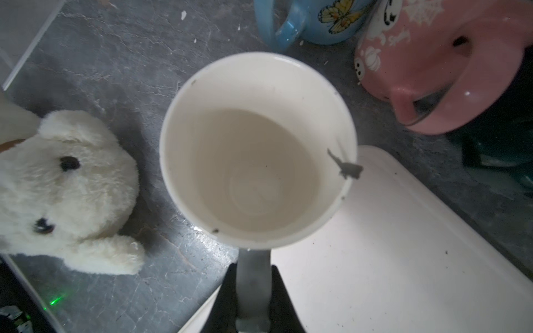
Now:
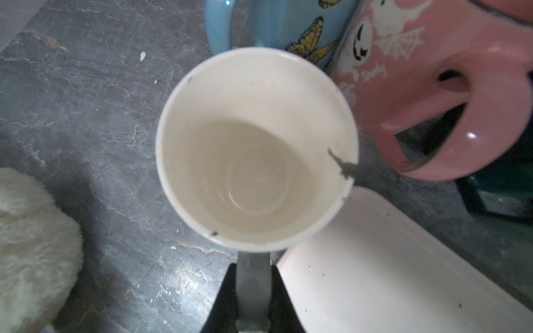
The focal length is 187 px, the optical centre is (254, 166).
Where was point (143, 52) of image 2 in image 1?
[184, 11]
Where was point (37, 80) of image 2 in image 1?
[93, 36]
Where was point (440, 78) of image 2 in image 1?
[454, 44]
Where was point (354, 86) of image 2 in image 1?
[381, 50]
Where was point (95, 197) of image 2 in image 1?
[146, 141]
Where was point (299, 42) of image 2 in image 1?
[333, 6]
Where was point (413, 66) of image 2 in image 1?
[433, 32]
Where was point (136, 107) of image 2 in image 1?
[179, 64]
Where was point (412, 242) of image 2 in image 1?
[413, 199]
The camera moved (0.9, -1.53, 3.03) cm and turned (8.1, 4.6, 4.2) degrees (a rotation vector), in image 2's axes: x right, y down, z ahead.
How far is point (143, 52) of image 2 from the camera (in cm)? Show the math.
Match in image 1: (184, 11)
Lens distortion: small, but non-square pixels can throw off triangulation
Depth by eye ≈ 20.6 cm
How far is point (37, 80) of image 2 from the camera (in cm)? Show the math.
Match in image 1: (93, 36)
Lens distortion: small, but non-square pixels can throw off triangulation
Depth by eye ≈ 21.2 cm
